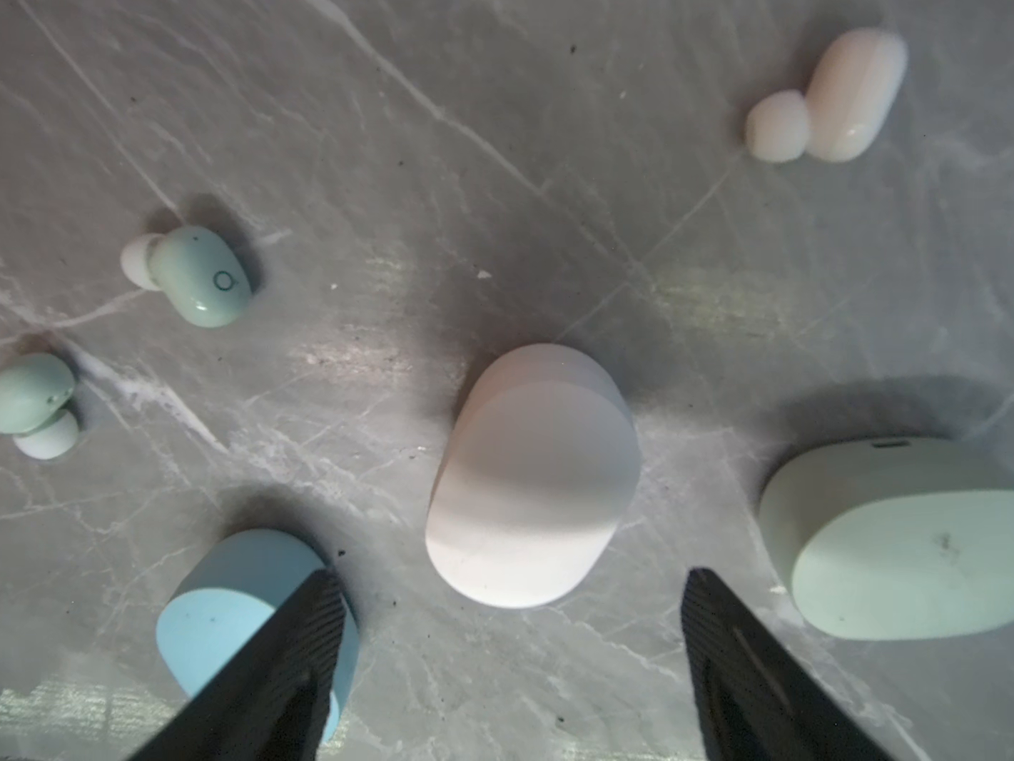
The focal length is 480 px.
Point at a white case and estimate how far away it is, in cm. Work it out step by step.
Pixel: (532, 477)
Edges: (447, 439), (622, 520)
Apparent size = √((622 − 447)² + (520 − 439)²) = 193 px
Actual size ≈ 4.0 cm
Distance = focal length × actual size ÷ apparent size = 480 × 4.0 ÷ 193 = 9.9 cm
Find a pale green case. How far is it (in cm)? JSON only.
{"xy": [918, 541], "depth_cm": 10.2}
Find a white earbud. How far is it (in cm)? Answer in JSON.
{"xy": [828, 98], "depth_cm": 8.9}
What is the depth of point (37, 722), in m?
0.176
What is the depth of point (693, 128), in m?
0.101
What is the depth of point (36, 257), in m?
0.116
